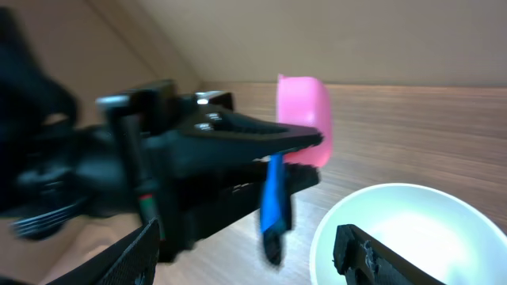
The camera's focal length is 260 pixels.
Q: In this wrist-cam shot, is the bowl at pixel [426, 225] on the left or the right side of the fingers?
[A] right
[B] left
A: A
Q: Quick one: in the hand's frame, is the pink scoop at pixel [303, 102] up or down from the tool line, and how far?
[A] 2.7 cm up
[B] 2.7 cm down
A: A
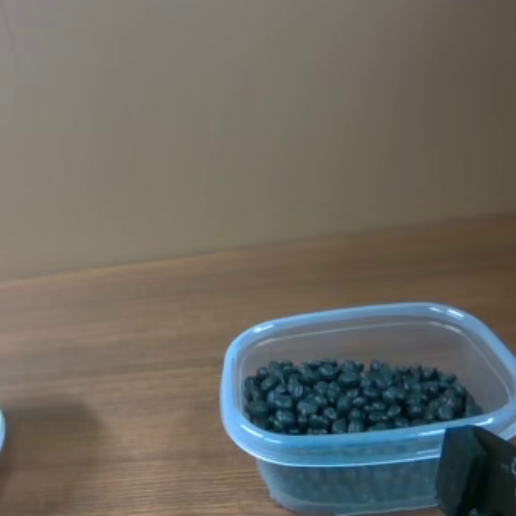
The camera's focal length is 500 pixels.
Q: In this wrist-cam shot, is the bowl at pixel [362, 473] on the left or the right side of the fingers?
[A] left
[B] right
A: B
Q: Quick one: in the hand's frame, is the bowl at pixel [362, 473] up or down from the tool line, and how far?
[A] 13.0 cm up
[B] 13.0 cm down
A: B
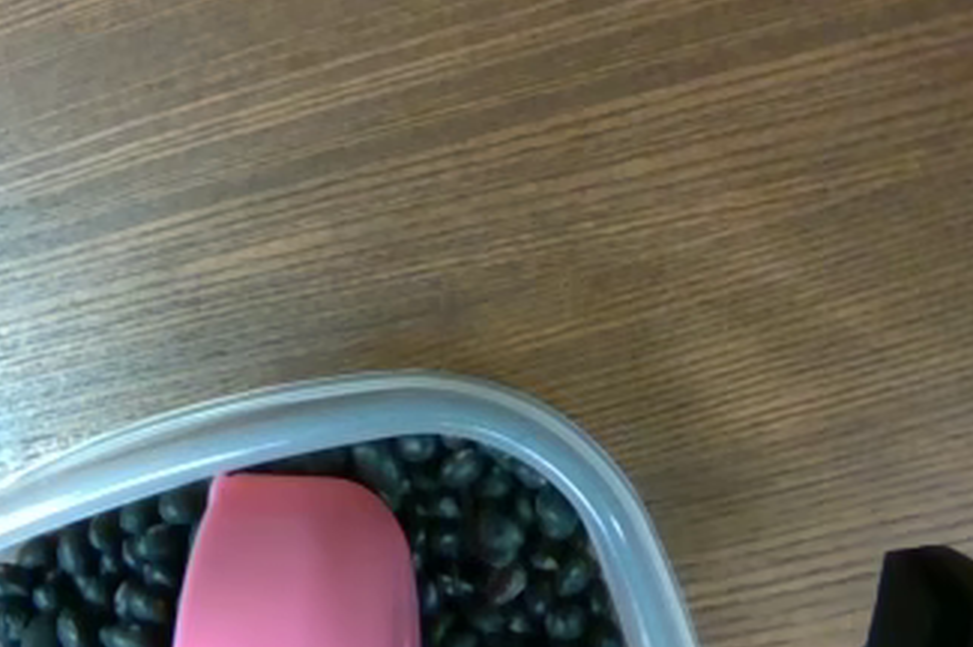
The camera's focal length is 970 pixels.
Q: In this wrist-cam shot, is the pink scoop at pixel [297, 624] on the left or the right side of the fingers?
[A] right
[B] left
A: B
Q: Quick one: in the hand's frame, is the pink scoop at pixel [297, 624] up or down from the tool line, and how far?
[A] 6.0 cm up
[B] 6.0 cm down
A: B
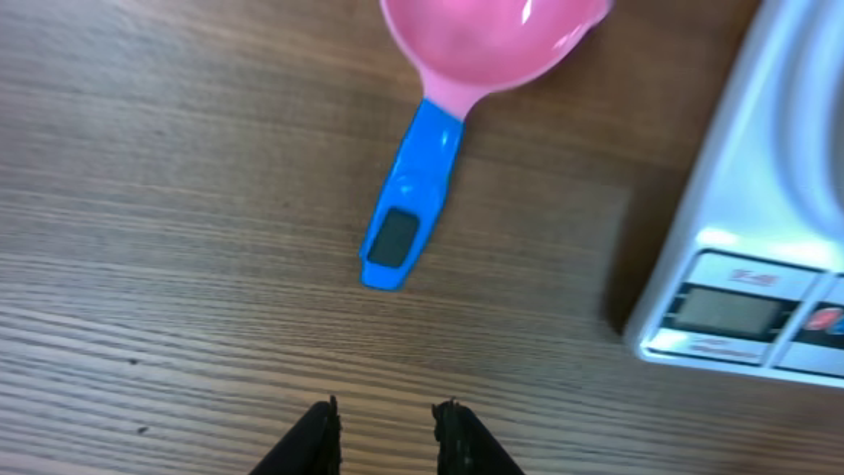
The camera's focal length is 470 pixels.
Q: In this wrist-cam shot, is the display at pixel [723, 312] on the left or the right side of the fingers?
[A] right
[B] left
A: A
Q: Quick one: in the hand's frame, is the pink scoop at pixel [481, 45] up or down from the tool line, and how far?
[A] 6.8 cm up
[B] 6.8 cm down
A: A
